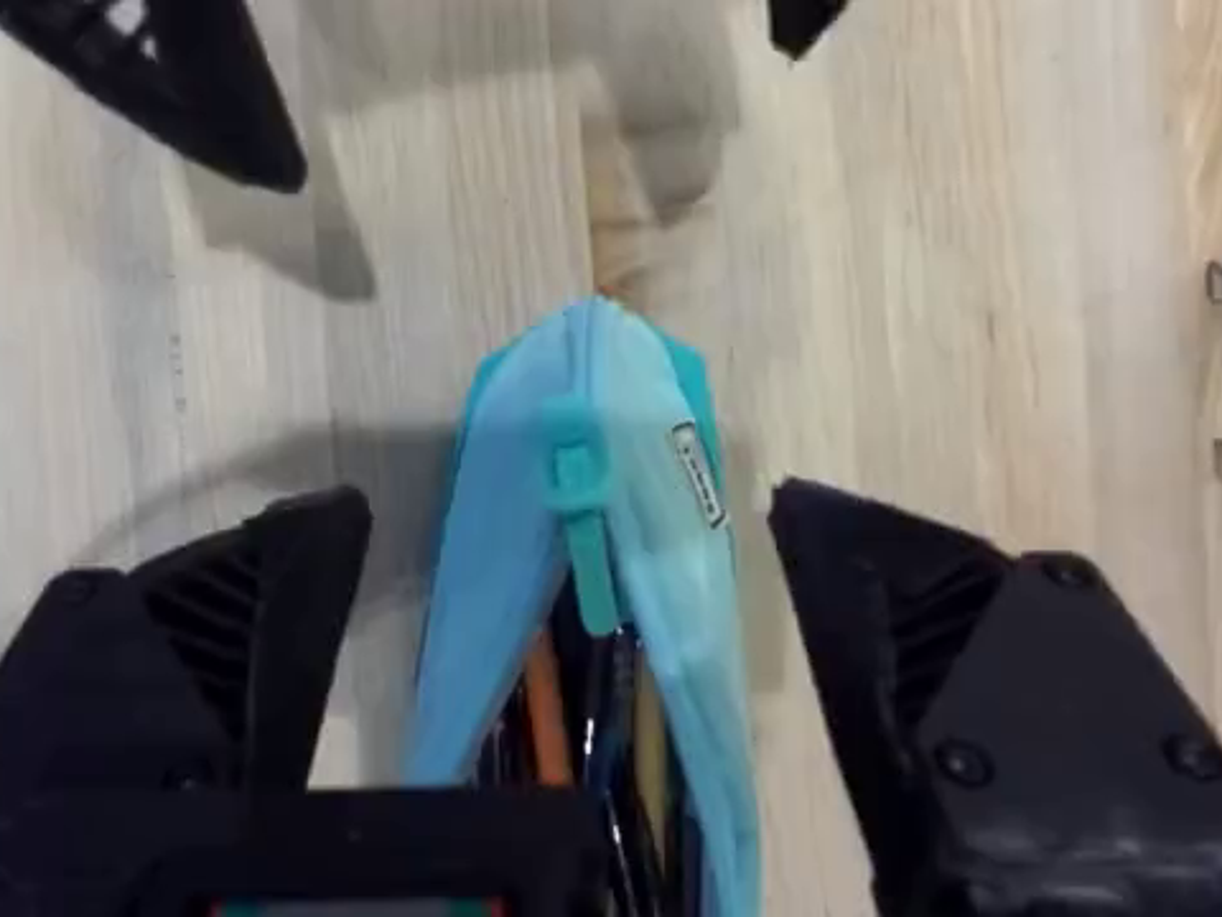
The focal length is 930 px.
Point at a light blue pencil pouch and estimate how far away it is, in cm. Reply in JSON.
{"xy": [589, 459], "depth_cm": 21.7}
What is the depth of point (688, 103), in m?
0.323
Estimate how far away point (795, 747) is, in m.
0.332
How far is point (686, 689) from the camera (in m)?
0.227
